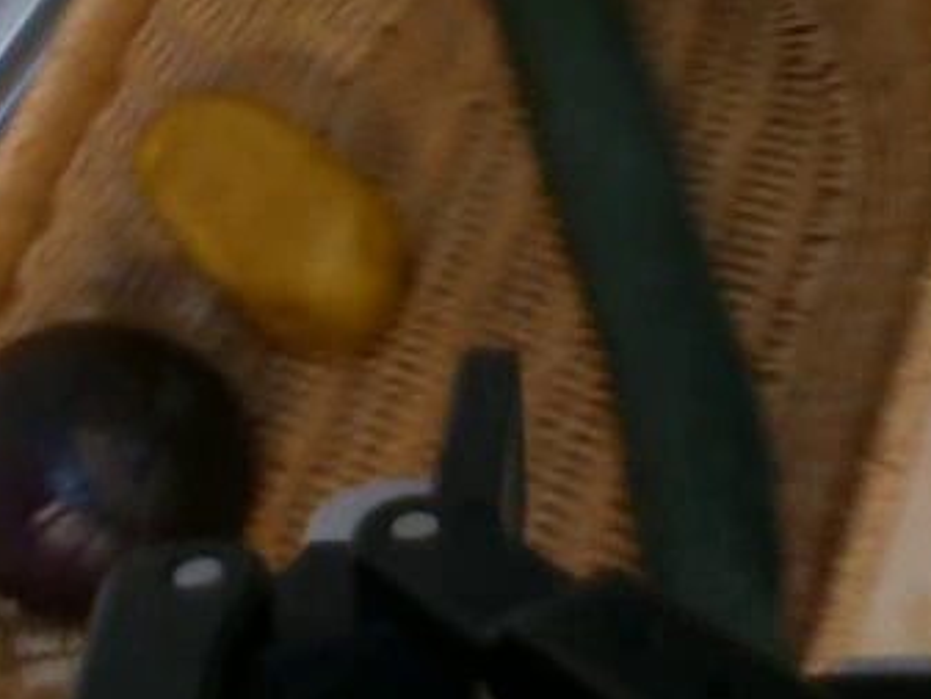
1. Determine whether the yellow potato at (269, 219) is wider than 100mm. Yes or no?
No
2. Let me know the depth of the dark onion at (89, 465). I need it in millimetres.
421mm from the camera.
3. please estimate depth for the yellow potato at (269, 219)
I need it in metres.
About 0.455m.
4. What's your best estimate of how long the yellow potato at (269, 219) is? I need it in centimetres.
8.9cm end to end.
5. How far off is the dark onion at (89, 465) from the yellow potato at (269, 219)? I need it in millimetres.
My estimate is 78mm.
